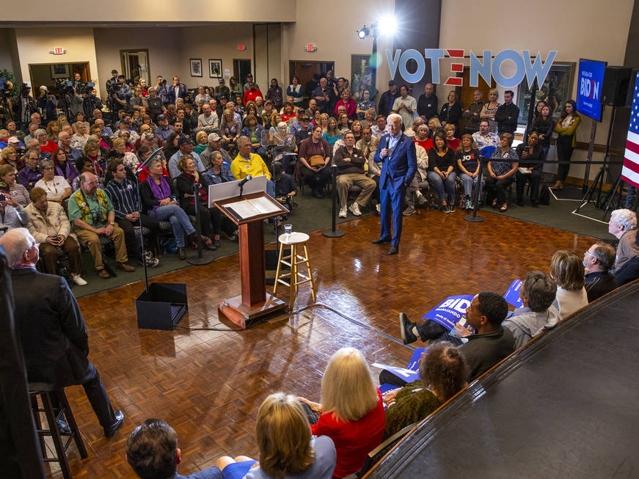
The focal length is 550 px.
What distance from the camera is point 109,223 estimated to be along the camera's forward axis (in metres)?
5.85

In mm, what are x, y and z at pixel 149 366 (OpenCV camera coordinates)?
(-1284, 958, 4148)

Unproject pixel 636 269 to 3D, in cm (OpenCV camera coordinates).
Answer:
(226, 21, 387)

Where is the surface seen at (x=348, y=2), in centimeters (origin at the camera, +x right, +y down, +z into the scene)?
(71, -575, 1329)

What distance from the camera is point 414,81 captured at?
10.7 m

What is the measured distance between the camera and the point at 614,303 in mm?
2795

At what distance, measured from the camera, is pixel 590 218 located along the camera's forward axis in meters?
7.69

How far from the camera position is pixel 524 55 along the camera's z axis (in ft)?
28.1

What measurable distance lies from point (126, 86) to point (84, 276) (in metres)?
10.8

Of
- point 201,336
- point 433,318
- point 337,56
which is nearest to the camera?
point 433,318

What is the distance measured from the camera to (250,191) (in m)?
4.96

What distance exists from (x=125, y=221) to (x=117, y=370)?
2.33 m

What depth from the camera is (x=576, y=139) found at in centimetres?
960

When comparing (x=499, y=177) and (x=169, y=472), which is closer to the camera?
(x=169, y=472)

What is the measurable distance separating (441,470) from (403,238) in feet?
17.9

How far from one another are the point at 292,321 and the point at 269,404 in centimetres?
281

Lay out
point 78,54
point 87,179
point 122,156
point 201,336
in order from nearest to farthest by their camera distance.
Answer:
point 201,336
point 87,179
point 122,156
point 78,54

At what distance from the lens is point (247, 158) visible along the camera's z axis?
7007mm

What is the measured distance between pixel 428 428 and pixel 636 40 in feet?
29.1

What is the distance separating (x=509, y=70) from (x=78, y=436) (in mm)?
10091

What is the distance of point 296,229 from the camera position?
23.9 feet

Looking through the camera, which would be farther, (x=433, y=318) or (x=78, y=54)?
(x=78, y=54)

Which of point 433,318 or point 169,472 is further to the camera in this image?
point 433,318
